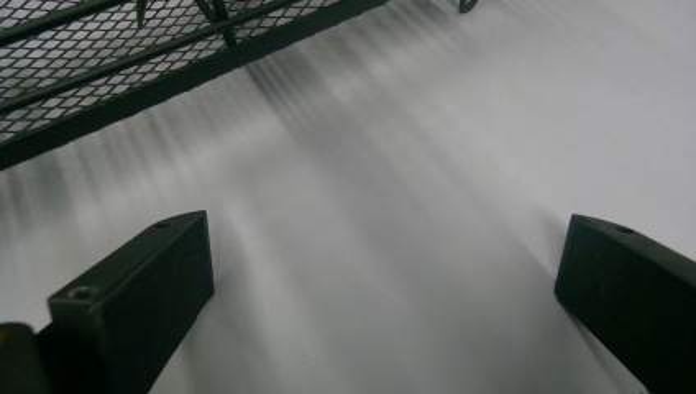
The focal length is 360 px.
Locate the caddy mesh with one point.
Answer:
(99, 56)

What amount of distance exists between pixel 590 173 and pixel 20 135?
15.3cm

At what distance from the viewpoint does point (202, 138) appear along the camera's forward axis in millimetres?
120

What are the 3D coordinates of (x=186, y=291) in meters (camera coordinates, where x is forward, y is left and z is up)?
(0.071, 0.032, -0.019)

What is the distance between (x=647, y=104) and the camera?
0.12 m

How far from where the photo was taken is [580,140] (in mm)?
118

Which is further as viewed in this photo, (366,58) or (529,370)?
(366,58)

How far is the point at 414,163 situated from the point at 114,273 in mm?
86

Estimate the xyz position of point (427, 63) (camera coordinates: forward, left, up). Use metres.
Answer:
(0.134, -0.030, 0.050)

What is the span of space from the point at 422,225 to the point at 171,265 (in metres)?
0.07

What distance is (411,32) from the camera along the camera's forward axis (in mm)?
142

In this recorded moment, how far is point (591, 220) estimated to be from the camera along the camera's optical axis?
0.252 feet

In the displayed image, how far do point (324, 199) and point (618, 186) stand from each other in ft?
0.30

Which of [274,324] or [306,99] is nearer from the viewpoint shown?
[274,324]

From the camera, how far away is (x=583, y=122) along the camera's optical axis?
0.12 metres

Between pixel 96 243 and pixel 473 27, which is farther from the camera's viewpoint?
pixel 473 27

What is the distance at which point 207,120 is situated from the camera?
12.4 centimetres

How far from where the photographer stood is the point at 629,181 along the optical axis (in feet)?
0.36
